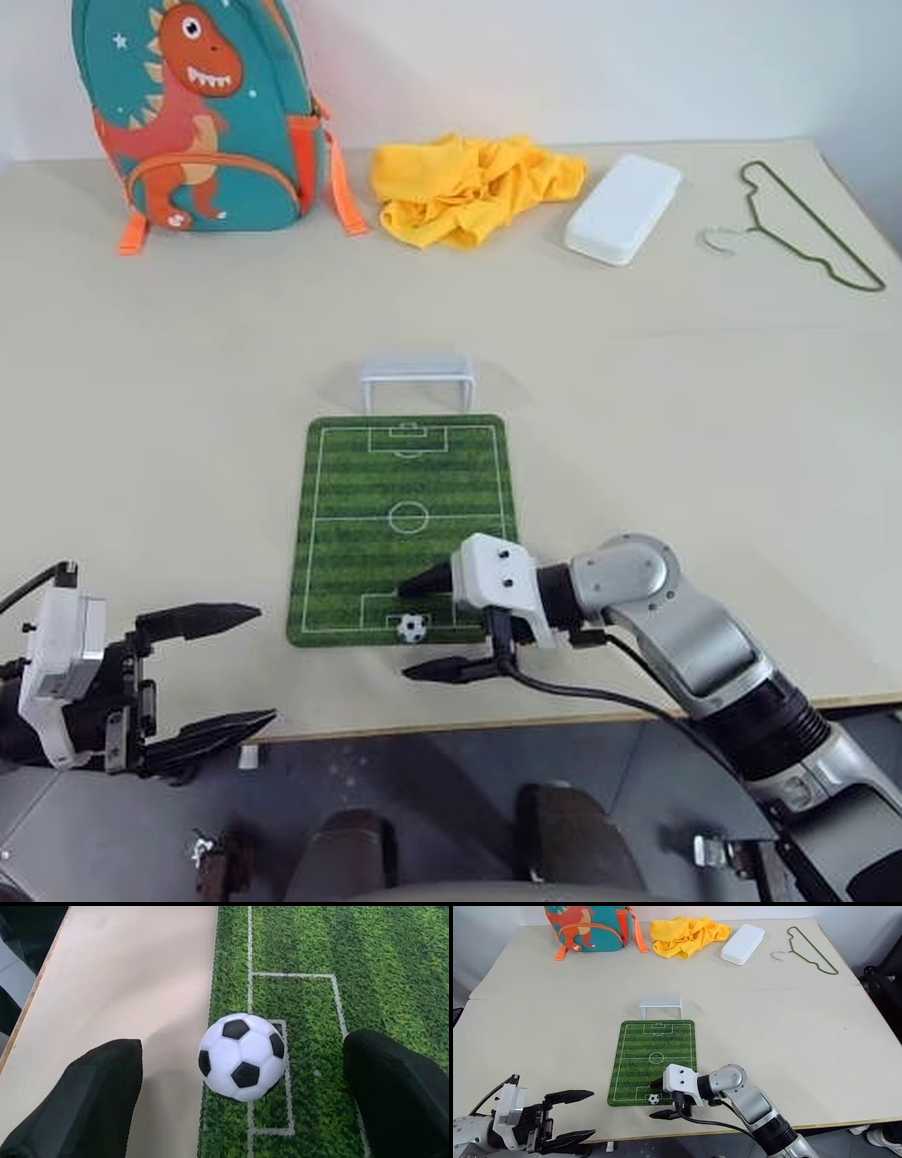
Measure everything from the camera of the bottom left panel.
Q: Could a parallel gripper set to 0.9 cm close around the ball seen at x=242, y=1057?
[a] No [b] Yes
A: a
